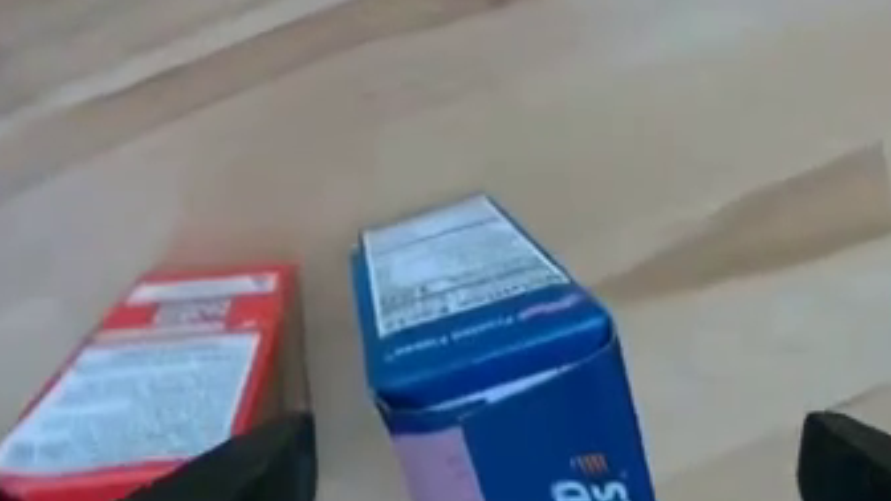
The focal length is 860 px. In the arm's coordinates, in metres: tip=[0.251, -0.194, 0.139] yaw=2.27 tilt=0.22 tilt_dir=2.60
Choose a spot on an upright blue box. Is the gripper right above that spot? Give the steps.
Upright blue box: pixel (499, 444)
Spot straight below the gripper: (521, 379)
Error right in the image ≈ -0.003 m
Error up in the image ≈ -0.010 m
Image right, in the arm's axes = (cos(yaw), sin(yaw)) = (cos(2.27), sin(2.27)) = (-0.644, 0.765)
Image up, in the arm's axes = (-sin(yaw), cos(yaw)) = (-0.765, -0.644)
Move = error right × image right + error up × image up = -0.003 × (-0.644, 0.765) + (-0.010) × (-0.765, -0.644) = (0.010, 0.004) m
Target = tip + move = (0.251, -0.194) + (0.010, 0.004) = (0.261, -0.190) m
Distance to move = √(0.010² + 0.004²) = 0.011 m
Lined up (within 0.02 m)? 0.011 < 0.02, so yes
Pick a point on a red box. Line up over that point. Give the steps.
Red box: pixel (141, 393)
Spot straight below the gripper: (521, 379)
Error right in the image ≈ -0.064 m
Error up in the image ≈ -0.012 m
Image right, in the arm's axes = (cos(yaw), sin(yaw)) = (cos(2.27), sin(2.27)) = (-0.644, 0.765)
Image up, in the arm's axes = (-sin(yaw), cos(yaw)) = (-0.765, -0.644)
Move = error right × image right + error up × image up = -0.064 × (-0.644, 0.765) + (-0.012) × (-0.765, -0.644) = (0.050, -0.041) m
Target = tip + move = (0.251, -0.194) + (0.050, -0.041) = (0.301, -0.235) m
Distance to move = √(0.050² + (-0.041)²) = 0.065 m
Lined up before moving (within 0.02 m)? 0.065 ≥ 0.02, so no
